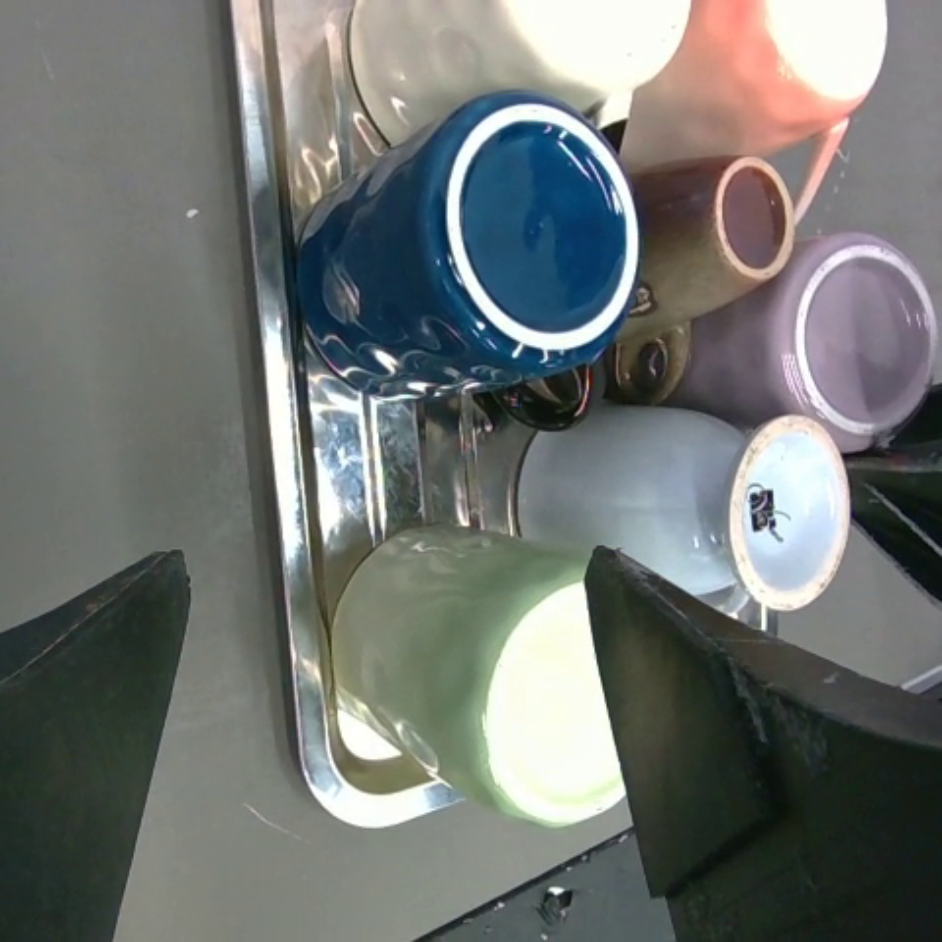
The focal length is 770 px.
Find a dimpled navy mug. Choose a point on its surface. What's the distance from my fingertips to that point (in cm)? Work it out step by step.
Where the fingertips would meet: at (383, 571), depth ~ 14.9 cm
Dimpled navy mug: at (471, 263), depth ~ 20.9 cm
Ahead = object depth - fingertip depth = 20.9 - 14.9 = 6.0 cm
Right of the fingertips ~ 2.4 cm
Down from the fingertips ~ -7.6 cm
Straight-line distance = sqrt(ahead**2 + right**2 + down**2) = sqrt(6.0**2 + 2.4**2 + (-7.6)**2) = 10.0 cm
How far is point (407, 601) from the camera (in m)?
0.249
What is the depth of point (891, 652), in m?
0.453
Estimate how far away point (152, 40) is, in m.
0.251
